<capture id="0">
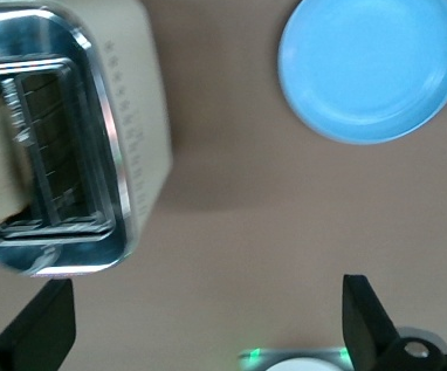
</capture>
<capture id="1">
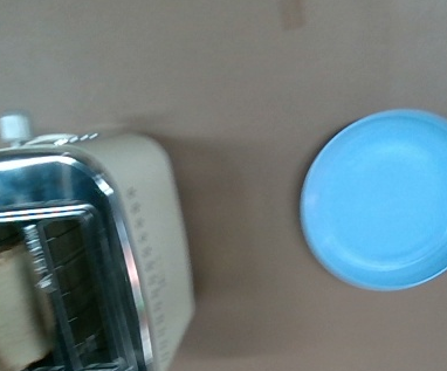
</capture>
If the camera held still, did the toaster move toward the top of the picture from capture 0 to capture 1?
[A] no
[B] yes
A

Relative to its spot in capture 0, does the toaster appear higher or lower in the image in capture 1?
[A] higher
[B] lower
B

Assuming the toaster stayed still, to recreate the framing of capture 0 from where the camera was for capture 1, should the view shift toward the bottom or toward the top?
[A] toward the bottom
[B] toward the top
A

